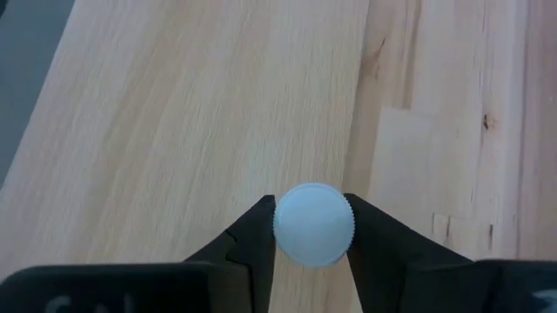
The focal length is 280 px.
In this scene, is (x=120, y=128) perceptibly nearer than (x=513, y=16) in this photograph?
Yes

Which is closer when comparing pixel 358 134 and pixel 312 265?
pixel 312 265

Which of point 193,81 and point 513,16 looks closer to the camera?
point 193,81

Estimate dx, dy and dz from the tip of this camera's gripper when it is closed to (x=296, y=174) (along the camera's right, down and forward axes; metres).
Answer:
(-0.002, -0.011, 0.046)

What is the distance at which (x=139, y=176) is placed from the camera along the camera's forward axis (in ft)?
0.531

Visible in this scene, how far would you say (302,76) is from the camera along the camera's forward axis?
0.166 metres

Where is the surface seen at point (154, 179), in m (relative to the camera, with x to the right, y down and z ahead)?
(-0.073, 0.012, 0.161)

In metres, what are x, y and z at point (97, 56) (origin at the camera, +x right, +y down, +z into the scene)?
(-0.119, -0.066, 0.180)

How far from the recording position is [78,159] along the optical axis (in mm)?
167

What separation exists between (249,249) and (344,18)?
0.158 metres

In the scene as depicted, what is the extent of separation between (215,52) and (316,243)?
0.135 metres

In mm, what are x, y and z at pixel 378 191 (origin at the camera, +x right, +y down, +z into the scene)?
(66, 22, 193)

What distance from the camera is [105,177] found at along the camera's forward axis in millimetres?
164

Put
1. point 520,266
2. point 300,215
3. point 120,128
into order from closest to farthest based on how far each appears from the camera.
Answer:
point 520,266, point 300,215, point 120,128

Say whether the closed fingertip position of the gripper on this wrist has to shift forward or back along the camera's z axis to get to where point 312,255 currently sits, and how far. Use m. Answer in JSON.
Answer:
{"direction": "back", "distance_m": 0.019}

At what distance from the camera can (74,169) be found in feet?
0.545

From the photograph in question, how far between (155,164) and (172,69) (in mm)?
60

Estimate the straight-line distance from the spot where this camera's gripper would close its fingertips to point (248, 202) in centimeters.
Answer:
5.3

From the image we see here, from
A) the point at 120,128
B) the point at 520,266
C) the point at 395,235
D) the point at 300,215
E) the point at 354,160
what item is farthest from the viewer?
the point at 354,160

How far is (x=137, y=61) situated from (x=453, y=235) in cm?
23.3

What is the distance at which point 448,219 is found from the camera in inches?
7.31

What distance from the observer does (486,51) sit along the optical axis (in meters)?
0.207

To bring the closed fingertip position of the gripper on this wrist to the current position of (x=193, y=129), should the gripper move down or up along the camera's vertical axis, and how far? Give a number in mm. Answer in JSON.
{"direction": "up", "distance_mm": 36}

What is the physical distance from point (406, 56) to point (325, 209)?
0.560 ft

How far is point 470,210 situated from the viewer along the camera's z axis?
0.186 metres

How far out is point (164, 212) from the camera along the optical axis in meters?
0.157

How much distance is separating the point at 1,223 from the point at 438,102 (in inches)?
11.42
